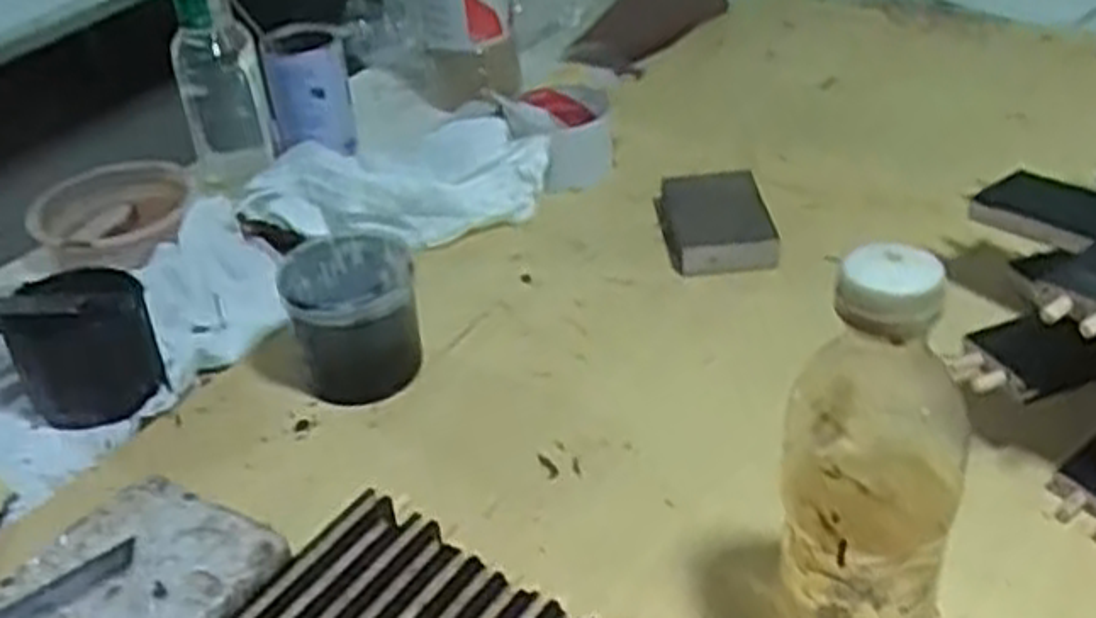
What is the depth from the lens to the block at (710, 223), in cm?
85.6
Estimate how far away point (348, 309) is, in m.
0.703
